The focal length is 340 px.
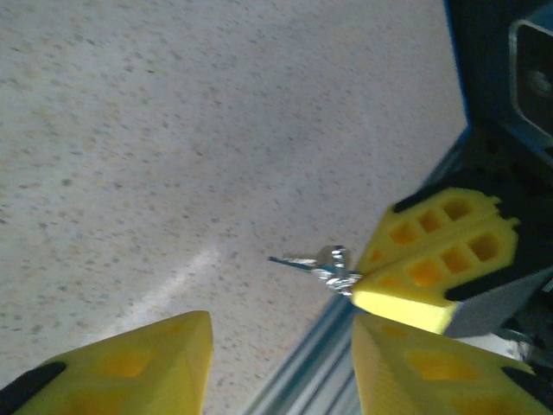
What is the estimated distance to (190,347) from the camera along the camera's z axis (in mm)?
73

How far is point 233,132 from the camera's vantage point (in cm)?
23.2

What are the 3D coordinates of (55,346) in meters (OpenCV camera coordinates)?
(-0.107, 0.068, 0.162)

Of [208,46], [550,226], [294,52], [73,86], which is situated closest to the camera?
[550,226]

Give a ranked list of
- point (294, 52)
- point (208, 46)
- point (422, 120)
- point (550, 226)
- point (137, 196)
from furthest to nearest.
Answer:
point (422, 120), point (294, 52), point (208, 46), point (137, 196), point (550, 226)

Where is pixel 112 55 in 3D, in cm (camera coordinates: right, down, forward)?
(-8.8, -8.1, 17.8)

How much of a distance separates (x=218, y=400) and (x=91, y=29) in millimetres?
235

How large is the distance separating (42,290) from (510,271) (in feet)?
0.648

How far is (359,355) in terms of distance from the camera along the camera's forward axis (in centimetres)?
8.5

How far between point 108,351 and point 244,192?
0.176 meters

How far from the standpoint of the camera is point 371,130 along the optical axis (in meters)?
0.351

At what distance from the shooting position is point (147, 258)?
0.631ft

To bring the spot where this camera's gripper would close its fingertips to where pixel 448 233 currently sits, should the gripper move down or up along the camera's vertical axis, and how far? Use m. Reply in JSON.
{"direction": "up", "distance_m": 0.024}

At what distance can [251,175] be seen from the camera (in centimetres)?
24.3

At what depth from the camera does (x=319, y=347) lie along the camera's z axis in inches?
11.67

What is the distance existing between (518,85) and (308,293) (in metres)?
0.211

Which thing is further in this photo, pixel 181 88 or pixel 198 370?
pixel 181 88

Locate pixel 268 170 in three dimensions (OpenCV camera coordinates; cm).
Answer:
(-0.6, -2.7, 25.4)

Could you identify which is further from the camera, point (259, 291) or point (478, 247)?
point (259, 291)

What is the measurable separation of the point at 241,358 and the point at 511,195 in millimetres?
194

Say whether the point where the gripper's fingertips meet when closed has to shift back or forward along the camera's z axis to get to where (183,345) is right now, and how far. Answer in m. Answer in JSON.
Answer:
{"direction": "back", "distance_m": 0.023}

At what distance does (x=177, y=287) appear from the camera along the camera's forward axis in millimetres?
205

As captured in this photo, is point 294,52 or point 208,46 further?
point 294,52

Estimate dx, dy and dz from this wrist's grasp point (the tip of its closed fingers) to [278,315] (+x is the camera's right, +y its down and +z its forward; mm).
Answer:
(0, 50, 170)

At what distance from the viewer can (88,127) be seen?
17.1 cm

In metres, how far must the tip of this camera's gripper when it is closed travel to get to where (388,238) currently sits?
0.071

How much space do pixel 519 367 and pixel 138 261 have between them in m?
0.176
